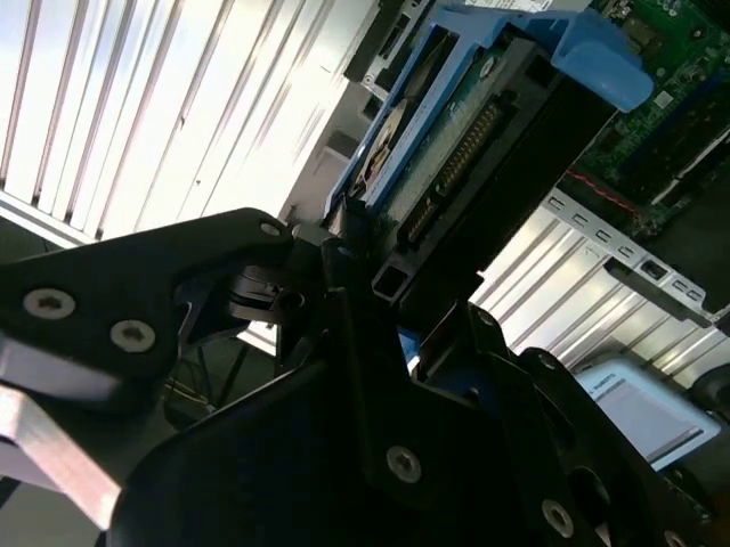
0.2 m — is the spot at pixel x=135, y=125 closer than that to the camera? Return JSON.
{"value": false}
Is the camera more than 0.23 m away from the spot at pixel x=143, y=157? Return JSON.
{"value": true}
What is the distance between the spot at pixel x=135, y=125 and the spot at pixel x=282, y=457, measured point to point (meters)? Return JSON.
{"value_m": 0.515}
As seen in the photo, which lies farther from the camera: the spot at pixel x=282, y=457 or the spot at pixel x=274, y=17? Return JSON.
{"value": "spot at pixel x=274, y=17"}
What depth would a depth sensor at the camera report for the spot at pixel x=256, y=94 (meters)? Return JSON.
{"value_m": 0.457}
Check whether the spot at pixel x=216, y=226 lies at a greater depth than the spot at pixel x=104, y=325. Return JSON.
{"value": true}
